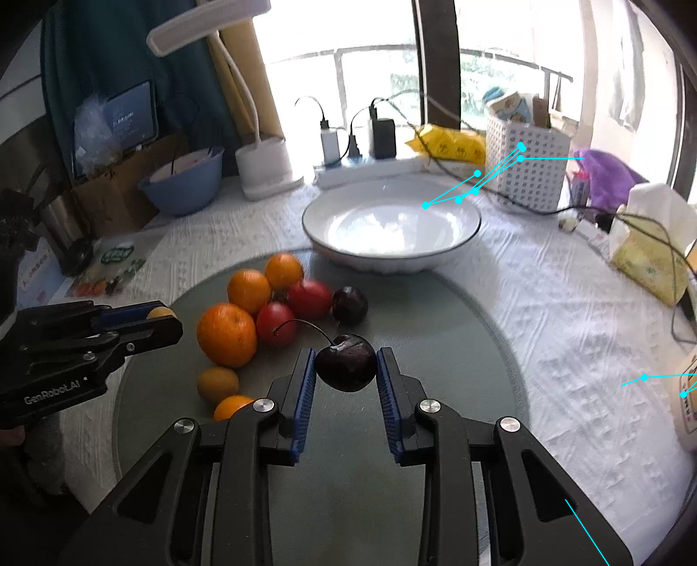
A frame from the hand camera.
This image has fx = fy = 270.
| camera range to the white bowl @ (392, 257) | 19.0 centimeters. |
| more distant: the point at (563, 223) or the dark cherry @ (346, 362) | The point at (563, 223). |
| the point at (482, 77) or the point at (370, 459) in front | The point at (370, 459). |
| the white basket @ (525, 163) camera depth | 23.6 centimeters. |
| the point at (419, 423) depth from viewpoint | 7.4 centimeters. |
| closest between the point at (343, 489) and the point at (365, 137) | The point at (343, 489). |
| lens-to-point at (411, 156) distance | 38.6 centimeters. |
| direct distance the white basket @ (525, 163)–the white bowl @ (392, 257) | 21.7 centimeters. |
